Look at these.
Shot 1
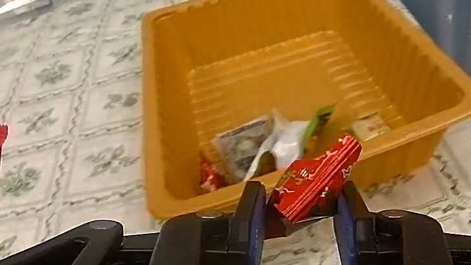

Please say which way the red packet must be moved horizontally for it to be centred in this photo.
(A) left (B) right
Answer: (A) left
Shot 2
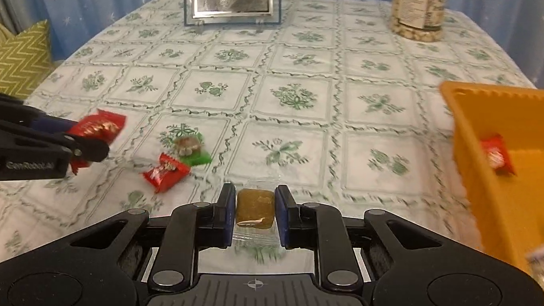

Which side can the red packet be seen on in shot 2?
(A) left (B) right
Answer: (A) left
